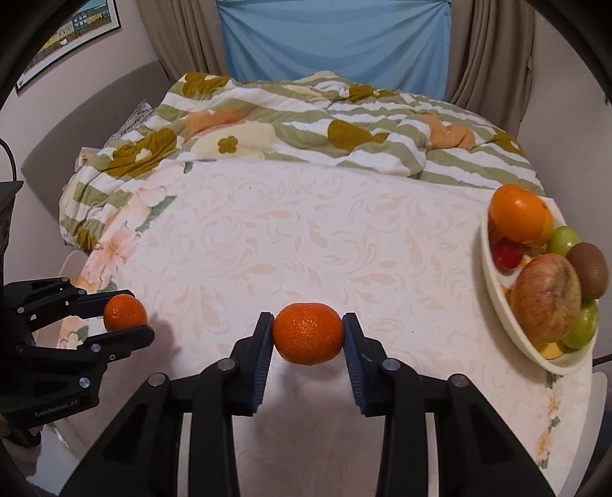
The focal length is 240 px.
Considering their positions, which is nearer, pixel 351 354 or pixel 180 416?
pixel 180 416

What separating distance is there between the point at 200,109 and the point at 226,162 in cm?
72.8

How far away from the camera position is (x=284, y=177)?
0.848ft

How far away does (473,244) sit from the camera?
0.19 meters

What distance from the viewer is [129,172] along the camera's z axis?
665 mm

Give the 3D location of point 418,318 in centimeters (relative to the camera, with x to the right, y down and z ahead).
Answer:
(8.5, 4.3, 16.1)

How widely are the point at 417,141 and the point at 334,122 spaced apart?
240mm

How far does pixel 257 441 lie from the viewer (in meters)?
0.12

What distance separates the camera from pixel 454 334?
150 mm

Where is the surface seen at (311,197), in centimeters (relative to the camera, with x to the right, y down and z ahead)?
(0.4, -6.6, 23.7)

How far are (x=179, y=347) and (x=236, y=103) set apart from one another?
833mm

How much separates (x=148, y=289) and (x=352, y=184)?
242mm

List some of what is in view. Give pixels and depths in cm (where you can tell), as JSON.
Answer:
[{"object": "cream oval bowl", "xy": [497, 291], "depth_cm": 12.8}, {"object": "small red fruit", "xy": [507, 254], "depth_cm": 15.2}, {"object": "rumpled green-striped floral quilt", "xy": [268, 126], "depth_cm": 61.2}, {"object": "streaked red-yellow apple", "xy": [547, 302]}, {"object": "brown kiwi", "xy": [587, 270]}]

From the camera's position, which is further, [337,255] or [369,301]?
[337,255]

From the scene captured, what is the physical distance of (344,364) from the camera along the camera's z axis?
0.492ft

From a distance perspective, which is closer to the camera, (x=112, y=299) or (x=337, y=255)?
(x=112, y=299)

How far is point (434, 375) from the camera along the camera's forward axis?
0.14 m

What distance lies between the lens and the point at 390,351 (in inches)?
5.94
